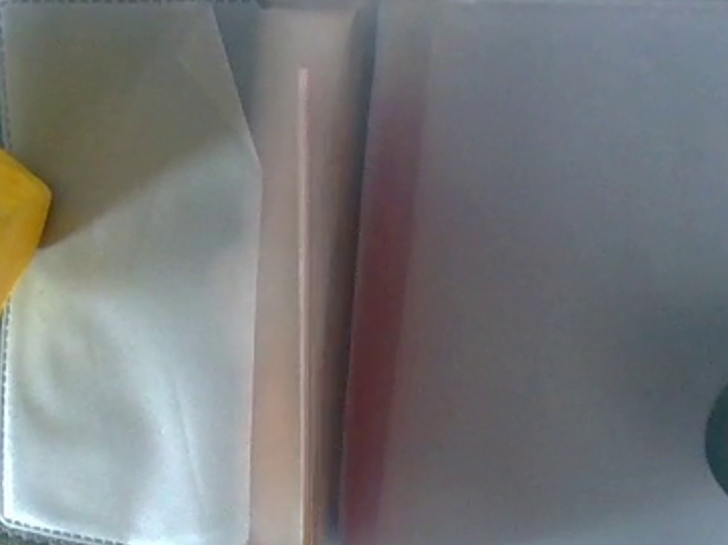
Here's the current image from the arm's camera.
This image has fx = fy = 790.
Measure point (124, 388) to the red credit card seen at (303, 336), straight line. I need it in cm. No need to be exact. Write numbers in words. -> Four centimetres.
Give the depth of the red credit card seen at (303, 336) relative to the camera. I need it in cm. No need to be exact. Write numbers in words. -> Twelve centimetres.
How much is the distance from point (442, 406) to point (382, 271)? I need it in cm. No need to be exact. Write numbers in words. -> Two centimetres.
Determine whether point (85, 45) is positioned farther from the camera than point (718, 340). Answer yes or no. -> Yes.
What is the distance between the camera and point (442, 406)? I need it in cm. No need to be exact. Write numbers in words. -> Twelve centimetres.
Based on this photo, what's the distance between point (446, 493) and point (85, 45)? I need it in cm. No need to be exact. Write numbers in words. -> Nine centimetres.
